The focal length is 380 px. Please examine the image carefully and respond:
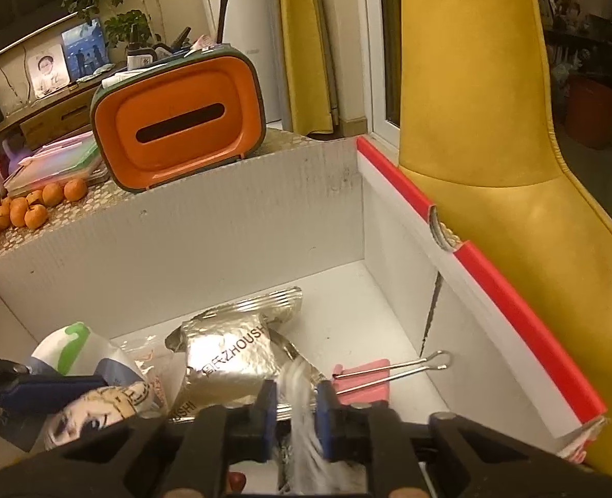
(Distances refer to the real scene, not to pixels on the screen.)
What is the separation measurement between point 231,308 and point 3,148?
1.759m

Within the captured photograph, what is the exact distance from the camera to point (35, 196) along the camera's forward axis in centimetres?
45.9

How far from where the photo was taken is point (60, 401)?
0.433 ft

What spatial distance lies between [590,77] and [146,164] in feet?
7.947

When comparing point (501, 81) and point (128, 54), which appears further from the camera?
point (128, 54)

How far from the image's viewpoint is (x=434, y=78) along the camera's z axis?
1.089 ft

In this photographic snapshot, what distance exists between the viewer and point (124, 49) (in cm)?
144.0

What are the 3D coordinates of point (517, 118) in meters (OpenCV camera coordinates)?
(0.196, -0.128, 0.305)

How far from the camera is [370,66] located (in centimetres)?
136.3

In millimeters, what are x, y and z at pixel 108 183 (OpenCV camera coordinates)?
(-279, -100, 490)

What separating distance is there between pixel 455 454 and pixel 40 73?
2093mm

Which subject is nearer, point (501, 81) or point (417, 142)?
point (501, 81)

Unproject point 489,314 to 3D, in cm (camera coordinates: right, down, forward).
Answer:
(7.4, 2.4, 14.0)

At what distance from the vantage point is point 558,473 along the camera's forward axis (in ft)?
0.168

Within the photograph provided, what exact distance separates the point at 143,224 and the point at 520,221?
0.320 meters

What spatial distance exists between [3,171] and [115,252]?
1738 millimetres

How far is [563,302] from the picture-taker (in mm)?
299

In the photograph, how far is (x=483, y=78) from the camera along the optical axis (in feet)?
0.980

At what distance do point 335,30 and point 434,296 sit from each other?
1.453m

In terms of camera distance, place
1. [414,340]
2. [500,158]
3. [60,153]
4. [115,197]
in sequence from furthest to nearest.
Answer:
[60,153]
[115,197]
[500,158]
[414,340]

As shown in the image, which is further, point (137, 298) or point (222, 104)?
point (222, 104)

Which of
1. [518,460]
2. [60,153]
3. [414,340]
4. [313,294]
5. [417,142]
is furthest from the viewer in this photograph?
[60,153]

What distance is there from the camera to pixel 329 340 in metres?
0.250
